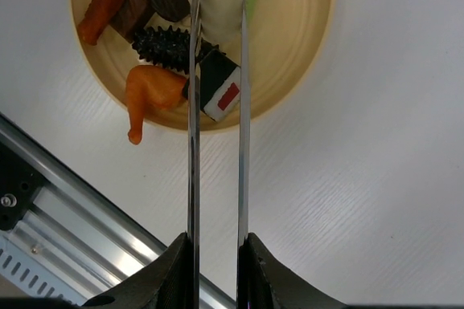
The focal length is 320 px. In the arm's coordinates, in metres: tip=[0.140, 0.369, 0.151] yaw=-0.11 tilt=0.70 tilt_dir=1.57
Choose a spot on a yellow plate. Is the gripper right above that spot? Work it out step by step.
Yellow plate: pixel (288, 28)
Spot straight below the gripper: (233, 189)
Error right in the image ≈ 0.042 m
Error up in the image ≈ 0.132 m
Image right, in the arm's axes = (cos(yaw), sin(yaw)) = (cos(-0.11), sin(-0.11)) = (0.994, -0.110)
Image up, in the arm's axes = (-sin(yaw), cos(yaw)) = (0.110, 0.994)
Move = error right * image right + error up * image up = 0.042 * (0.994, -0.110) + 0.132 * (0.110, 0.994) = (0.056, 0.127) m
Target = tip + move = (0.140, 0.369) + (0.056, 0.127) = (0.196, 0.496) m
Length of the move = sqrt(0.056^2 + 0.127^2) = 0.139 m
Lined up (within 0.02 m)? 0.139 >= 0.02, so no
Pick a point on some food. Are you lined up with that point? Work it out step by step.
Food: pixel (156, 87)
Spot straight below the gripper: (233, 189)
Error right in the image ≈ -0.059 m
Error up in the image ≈ 0.085 m
Image right, in the arm's axes = (cos(yaw), sin(yaw)) = (cos(-0.11), sin(-0.11)) = (0.994, -0.110)
Image up, in the arm's axes = (-sin(yaw), cos(yaw)) = (0.110, 0.994)
Move = error right * image right + error up * image up = -0.059 * (0.994, -0.110) + 0.085 * (0.110, 0.994) = (-0.049, 0.091) m
Target = tip + move = (0.140, 0.369) + (-0.049, 0.091) = (0.091, 0.460) m
Length of the move = sqrt((-0.049)^2 + 0.091^2) = 0.103 m
Lined up (within 0.02 m)? 0.103 >= 0.02, so no
